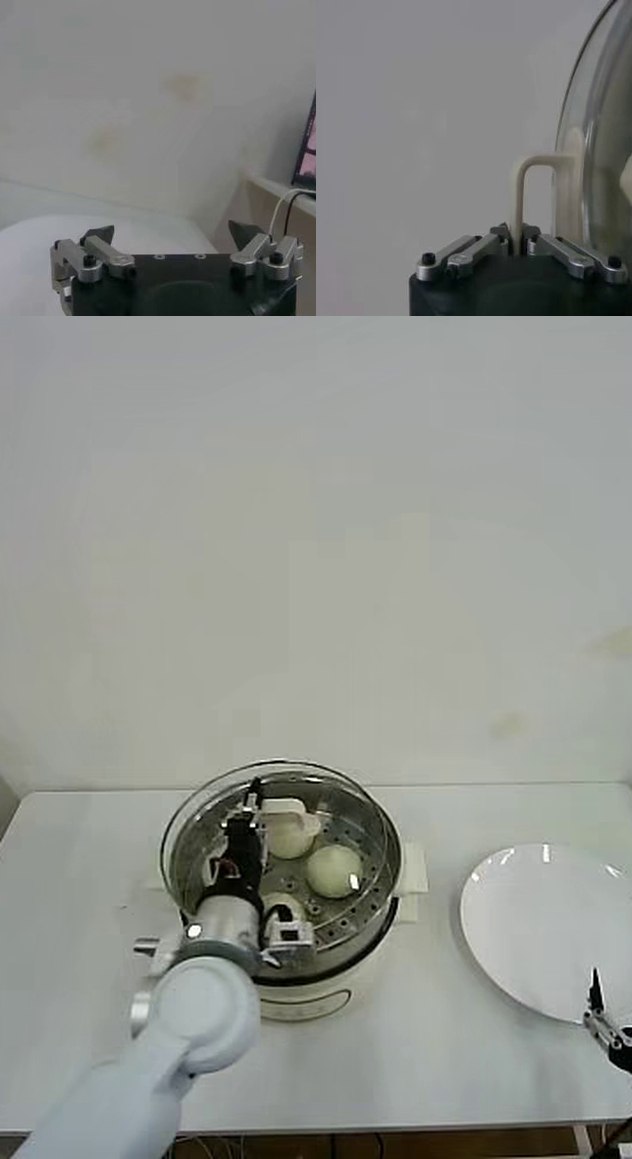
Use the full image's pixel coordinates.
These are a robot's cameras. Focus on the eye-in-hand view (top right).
What's the camera depth reading for the spot at pixel (384, 105)? Roughly is fine.

About 52 centimetres.

Distance from the spot at pixel (384, 105) to the spot at pixel (446, 135)? Roughly is fine.

Around 13 centimetres, point to point.

Measure the spot at pixel (396, 176) to the spot at pixel (363, 141), straight line. Roughly is fine.

Just about 9 centimetres.

Give the depth of the spot at pixel (396, 176) relative to the camera. Roughly is fine.

51 centimetres from the camera.

Is the separation between the spot at pixel (482, 172) and the camera under 80 centimetres?

Yep

How much distance separates the camera from the spot at pixel (446, 135)? Roughly is fine.

Its depth is about 50 centimetres.

